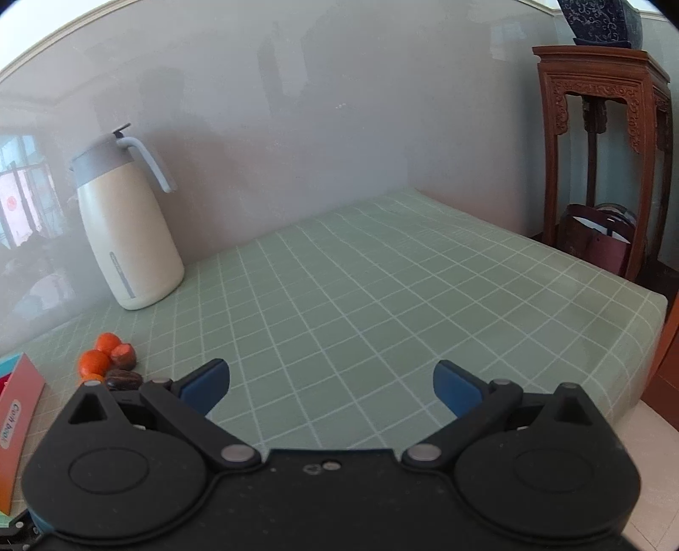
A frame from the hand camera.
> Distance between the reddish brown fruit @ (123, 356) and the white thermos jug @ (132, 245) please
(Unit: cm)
I get 16.8 cm.
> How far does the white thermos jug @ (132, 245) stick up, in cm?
I'd say 24.0 cm.
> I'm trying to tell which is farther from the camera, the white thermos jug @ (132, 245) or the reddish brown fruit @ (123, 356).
The white thermos jug is more distant.
